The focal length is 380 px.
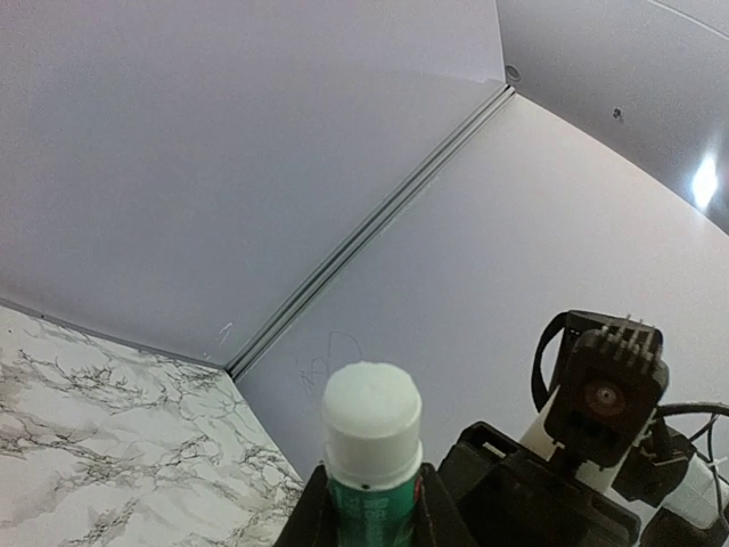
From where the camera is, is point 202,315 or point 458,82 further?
point 458,82

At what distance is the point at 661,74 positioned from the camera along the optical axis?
137.3cm

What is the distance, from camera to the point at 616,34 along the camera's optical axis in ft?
4.605

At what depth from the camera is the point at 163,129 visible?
413mm

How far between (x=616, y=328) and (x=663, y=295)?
65.7 cm

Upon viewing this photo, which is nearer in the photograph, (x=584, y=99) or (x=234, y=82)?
(x=234, y=82)

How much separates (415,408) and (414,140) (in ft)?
2.540

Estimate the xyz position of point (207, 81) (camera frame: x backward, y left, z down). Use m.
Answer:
(-0.413, 0.207, -0.253)

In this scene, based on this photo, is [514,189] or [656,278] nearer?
[656,278]

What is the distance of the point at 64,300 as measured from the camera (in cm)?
43.5

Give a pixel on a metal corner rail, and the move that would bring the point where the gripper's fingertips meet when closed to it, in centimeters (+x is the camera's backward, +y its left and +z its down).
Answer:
(376,222), offset (-73.6, -1.0, -18.0)

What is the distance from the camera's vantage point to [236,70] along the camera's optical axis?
1.404 ft

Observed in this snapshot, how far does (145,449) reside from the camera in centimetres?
39.4

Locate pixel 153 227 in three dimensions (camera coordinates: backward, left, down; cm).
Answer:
(-48.9, 31.3, -7.7)

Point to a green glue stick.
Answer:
(370, 450)

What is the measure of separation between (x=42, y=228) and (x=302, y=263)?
50.0 cm

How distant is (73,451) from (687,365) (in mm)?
914

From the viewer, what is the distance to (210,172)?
0.504 metres

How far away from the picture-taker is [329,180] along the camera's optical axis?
0.679 m
